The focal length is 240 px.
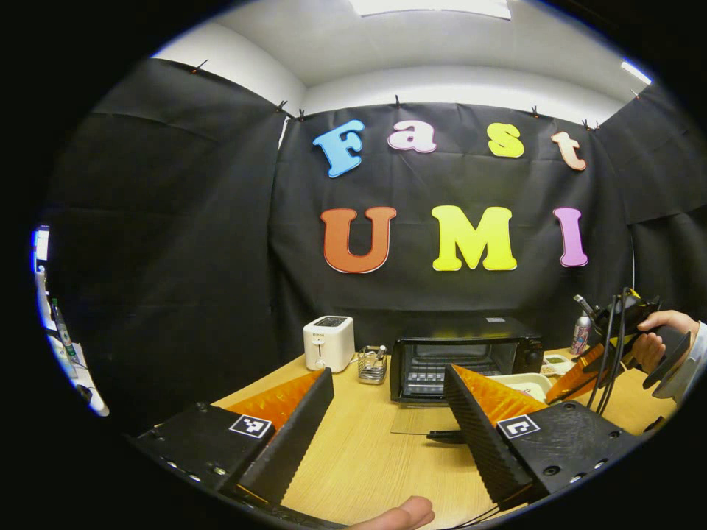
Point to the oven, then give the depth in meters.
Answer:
(465,357), 0.584 meters

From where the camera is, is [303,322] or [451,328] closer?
[451,328]

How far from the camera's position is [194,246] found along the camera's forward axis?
0.67 meters

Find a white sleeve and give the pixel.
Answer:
(697,353)

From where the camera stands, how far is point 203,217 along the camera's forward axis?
69.6cm

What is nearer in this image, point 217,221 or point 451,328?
point 451,328

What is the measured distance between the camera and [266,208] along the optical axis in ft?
3.06

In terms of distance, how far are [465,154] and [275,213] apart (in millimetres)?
877

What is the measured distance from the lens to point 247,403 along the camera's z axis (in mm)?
91

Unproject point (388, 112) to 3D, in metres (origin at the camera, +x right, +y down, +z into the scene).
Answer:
(0.136, -0.882, 0.950)

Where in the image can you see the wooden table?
[365,456]

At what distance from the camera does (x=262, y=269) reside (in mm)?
912

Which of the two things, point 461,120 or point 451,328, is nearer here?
point 451,328

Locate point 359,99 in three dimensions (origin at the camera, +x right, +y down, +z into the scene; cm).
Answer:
(-2.4, -111.8, 107.0)

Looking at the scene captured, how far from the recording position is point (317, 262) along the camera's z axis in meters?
0.95

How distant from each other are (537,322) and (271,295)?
1.09 metres

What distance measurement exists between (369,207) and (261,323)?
691 mm

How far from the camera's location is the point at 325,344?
24.14 inches

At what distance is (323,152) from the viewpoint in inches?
39.98

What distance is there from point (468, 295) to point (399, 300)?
10.29 inches
